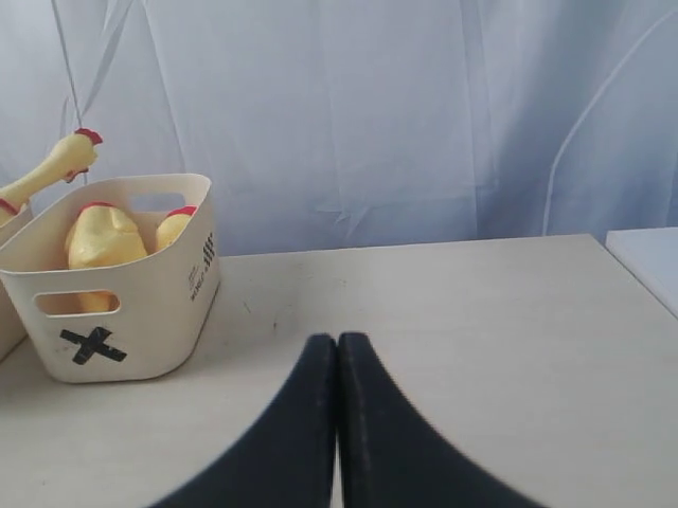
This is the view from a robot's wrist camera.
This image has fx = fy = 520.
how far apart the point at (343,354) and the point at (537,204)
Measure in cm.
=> 82.9 centimeters
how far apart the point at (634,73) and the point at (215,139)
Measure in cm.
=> 62.6 centimeters
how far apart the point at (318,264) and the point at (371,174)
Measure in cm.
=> 19.1 centimeters
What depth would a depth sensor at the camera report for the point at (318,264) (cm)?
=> 73.7 centimeters
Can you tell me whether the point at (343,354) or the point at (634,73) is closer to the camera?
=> The point at (343,354)
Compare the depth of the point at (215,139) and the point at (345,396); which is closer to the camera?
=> The point at (345,396)
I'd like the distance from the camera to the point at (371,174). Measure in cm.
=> 84.0 centimeters
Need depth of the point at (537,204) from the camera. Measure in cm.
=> 86.2 centimeters
